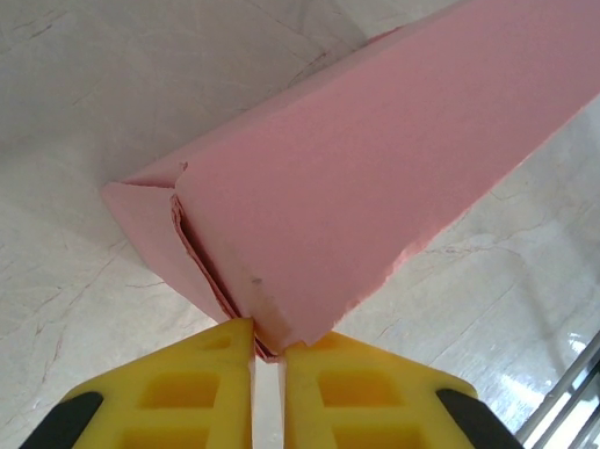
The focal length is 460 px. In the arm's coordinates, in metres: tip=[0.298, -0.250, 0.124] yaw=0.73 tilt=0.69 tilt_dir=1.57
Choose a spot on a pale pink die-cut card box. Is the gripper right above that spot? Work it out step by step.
Pale pink die-cut card box: pixel (277, 219)
Spot straight below the gripper: (143, 270)
Gap right in the picture ≈ -0.002 m
Gap up in the picture ≈ 0.026 m
Picture right, in the arm's axes = (cos(yaw), sin(yaw)) = (cos(0.73), sin(0.73)) = (0.745, 0.667)
Picture up, in the arm's axes = (-sin(yaw), cos(yaw)) = (-0.667, 0.745)
Move = gap right × picture right + gap up × picture up = -0.002 × (0.745, 0.667) + 0.026 × (-0.667, 0.745) = (-0.019, 0.018) m
Target = tip + move = (0.298, -0.250) + (-0.019, 0.018) = (0.279, -0.232) m
Distance to move = √((-0.019)² + 0.018²) = 0.026 m
Lined up (within 0.02 m)? 0.026 ≥ 0.02, so no
